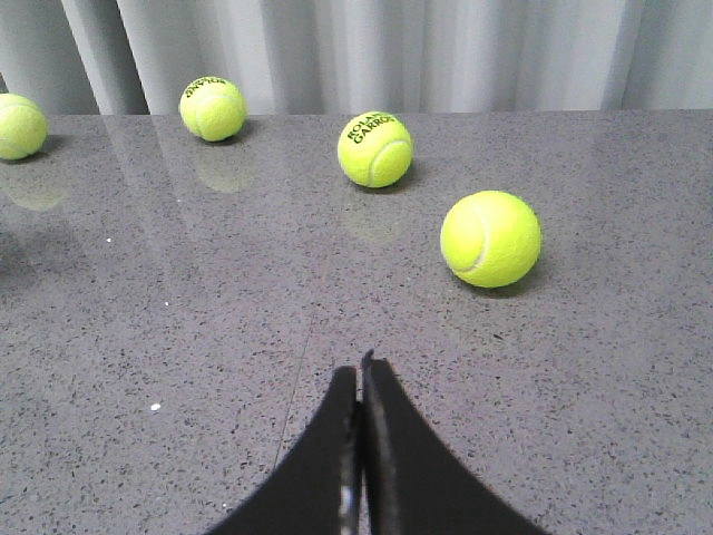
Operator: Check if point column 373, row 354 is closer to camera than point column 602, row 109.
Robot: Yes
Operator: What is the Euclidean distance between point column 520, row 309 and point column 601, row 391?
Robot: Approximately 8 centimeters
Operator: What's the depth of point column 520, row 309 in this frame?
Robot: Approximately 37 centimeters
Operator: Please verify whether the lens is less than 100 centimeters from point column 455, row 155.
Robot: Yes
